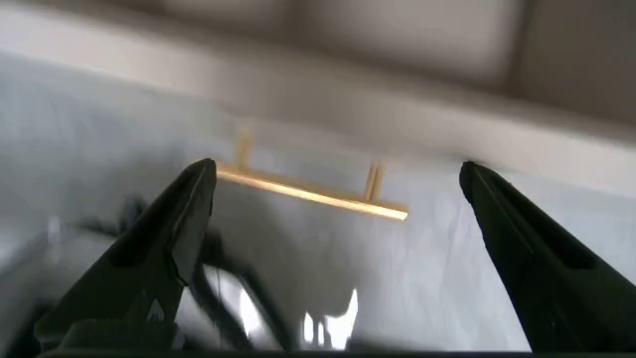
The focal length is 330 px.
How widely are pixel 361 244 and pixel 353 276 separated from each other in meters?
0.032

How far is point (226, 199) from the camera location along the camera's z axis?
0.297 meters

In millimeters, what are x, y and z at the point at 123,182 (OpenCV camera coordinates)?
(-178, 4, 298)

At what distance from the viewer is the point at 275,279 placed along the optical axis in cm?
30.2

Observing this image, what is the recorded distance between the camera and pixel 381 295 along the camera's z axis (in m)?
0.299

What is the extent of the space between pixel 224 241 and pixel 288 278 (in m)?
0.069

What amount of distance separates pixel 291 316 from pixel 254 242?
8.0 cm

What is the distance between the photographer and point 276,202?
29.7 cm

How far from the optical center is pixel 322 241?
295 mm

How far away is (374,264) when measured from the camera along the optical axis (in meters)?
0.295

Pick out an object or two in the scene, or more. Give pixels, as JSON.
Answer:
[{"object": "gold handle", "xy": [310, 194]}]

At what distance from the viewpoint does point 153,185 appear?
0.299m

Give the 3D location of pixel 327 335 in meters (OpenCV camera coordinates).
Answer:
(0.009, 0.148, 0.305)

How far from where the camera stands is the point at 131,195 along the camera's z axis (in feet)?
0.979

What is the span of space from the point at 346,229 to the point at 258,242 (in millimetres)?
81
